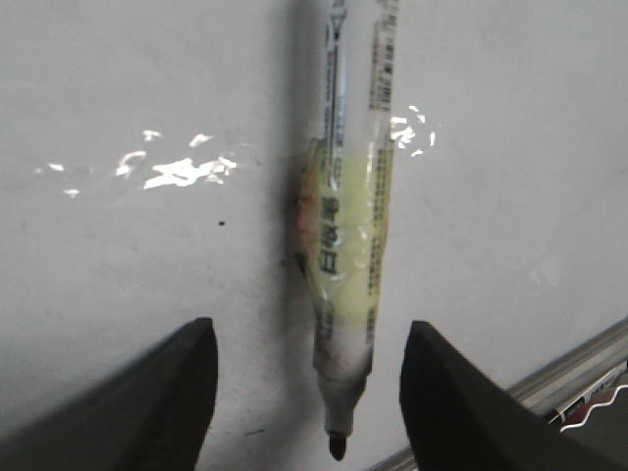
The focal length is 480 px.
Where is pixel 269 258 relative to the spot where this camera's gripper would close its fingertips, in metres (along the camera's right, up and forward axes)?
(-0.012, 0.021, 0.020)

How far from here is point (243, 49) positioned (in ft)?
0.402

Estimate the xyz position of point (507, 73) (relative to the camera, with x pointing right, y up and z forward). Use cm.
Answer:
(7.0, 5.2, 17.6)

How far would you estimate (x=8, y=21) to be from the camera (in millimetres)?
96

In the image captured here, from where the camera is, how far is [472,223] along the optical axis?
180 millimetres

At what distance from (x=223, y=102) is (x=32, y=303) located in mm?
63

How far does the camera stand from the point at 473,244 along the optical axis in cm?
18.2

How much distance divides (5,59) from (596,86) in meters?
0.212

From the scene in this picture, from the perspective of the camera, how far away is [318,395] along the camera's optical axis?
0.154m

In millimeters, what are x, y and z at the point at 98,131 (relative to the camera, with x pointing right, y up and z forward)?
(-48, 19, 108)

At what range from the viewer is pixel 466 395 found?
0.082m

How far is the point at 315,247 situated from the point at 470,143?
0.081 m

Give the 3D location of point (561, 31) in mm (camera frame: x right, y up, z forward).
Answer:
(95, 71, 189)

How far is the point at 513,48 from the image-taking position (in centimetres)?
17.6

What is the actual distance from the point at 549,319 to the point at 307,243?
0.146 m

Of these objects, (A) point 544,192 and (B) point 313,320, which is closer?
(B) point 313,320

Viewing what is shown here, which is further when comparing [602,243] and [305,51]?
[602,243]

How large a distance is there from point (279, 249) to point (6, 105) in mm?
72

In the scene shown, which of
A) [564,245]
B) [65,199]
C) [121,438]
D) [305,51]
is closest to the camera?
[121,438]

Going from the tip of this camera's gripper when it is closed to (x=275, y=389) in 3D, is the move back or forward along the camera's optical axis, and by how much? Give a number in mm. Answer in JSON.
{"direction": "forward", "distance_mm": 28}

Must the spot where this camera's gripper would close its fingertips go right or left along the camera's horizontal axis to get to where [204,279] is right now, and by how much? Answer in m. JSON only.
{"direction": "left", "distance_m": 0.028}

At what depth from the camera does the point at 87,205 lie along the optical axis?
0.109 meters

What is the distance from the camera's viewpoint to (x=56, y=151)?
4.11 inches

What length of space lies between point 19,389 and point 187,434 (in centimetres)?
4.7

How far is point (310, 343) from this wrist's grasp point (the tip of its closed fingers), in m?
0.033

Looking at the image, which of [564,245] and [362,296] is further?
[564,245]

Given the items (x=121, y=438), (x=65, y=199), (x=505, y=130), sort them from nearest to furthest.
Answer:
(x=121, y=438), (x=65, y=199), (x=505, y=130)
